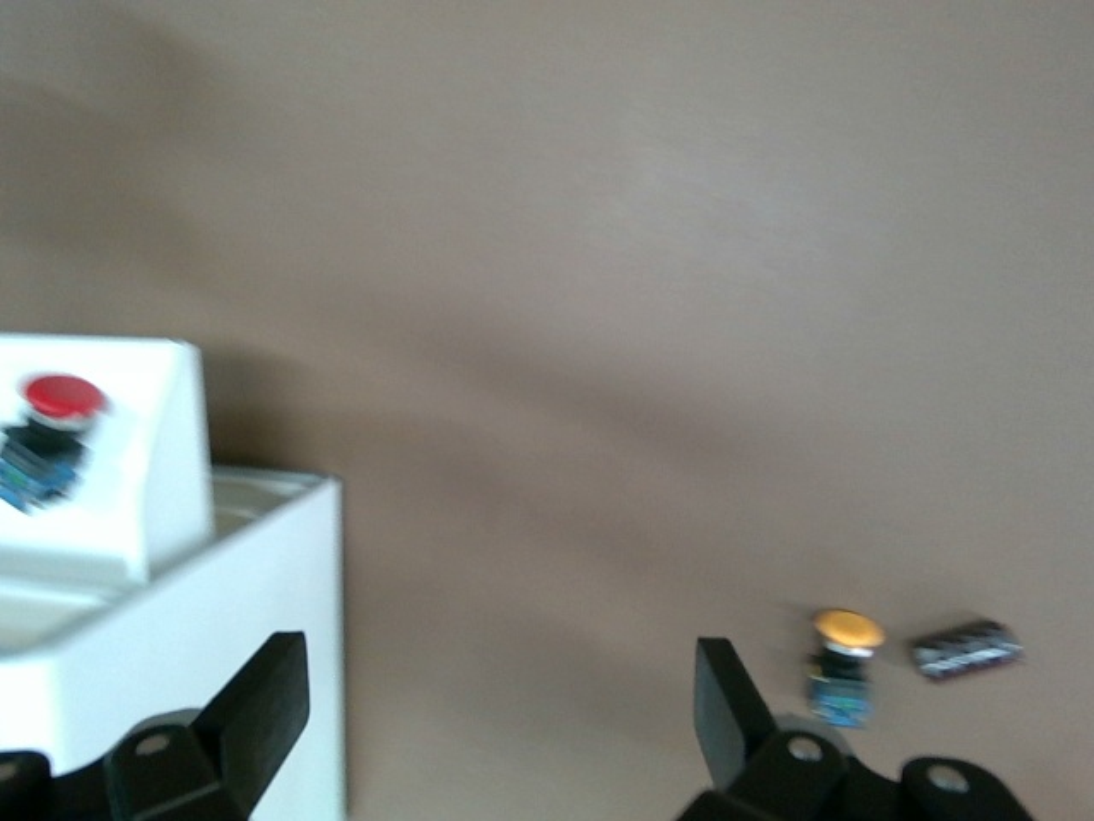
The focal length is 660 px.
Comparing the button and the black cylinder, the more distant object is the black cylinder.
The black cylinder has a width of 3.2 centimetres.
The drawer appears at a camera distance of 38.1 centimetres.
